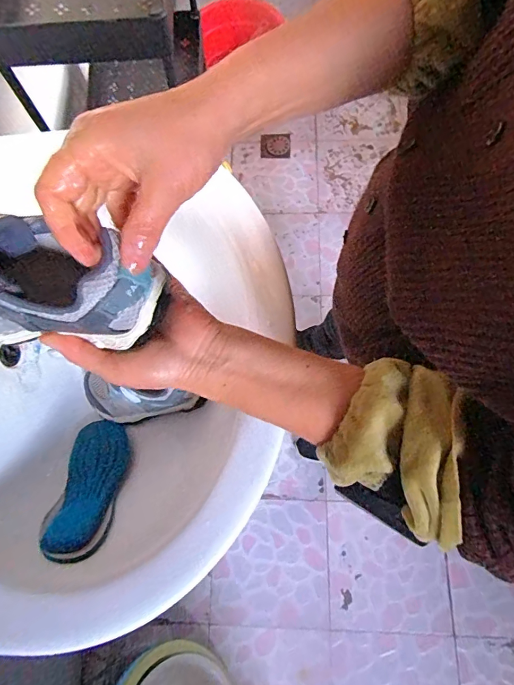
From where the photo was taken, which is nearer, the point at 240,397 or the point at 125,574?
the point at 240,397

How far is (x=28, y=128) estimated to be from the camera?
65.0 cm

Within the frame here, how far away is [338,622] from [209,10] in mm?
1709

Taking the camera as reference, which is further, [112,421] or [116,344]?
[112,421]

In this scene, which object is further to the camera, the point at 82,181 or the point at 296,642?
the point at 296,642

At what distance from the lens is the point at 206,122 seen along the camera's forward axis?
0.701ft

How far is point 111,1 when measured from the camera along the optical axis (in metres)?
0.52

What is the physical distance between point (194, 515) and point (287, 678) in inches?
36.19

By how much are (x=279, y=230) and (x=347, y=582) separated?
3.297 feet

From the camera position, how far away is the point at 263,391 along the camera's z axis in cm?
26.7

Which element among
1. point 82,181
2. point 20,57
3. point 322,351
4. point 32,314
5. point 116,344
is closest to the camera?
point 82,181

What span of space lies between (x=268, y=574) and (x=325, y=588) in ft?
0.47

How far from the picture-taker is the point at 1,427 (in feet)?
1.49

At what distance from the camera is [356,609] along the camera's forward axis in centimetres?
101.1

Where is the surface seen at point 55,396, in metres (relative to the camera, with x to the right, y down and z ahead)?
(-0.246, 0.066, 0.504)

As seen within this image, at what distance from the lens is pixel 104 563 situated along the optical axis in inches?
14.69

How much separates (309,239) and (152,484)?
1.03m

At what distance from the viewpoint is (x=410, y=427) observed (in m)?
0.23

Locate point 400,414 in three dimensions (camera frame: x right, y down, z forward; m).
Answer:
(0.081, 0.041, 0.235)

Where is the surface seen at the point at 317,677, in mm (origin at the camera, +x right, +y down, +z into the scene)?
(143, 794, 982)

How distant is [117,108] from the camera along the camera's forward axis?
0.690ft

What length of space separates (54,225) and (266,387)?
153mm

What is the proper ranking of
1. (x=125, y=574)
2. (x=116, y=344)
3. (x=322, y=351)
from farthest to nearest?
(x=322, y=351) → (x=125, y=574) → (x=116, y=344)
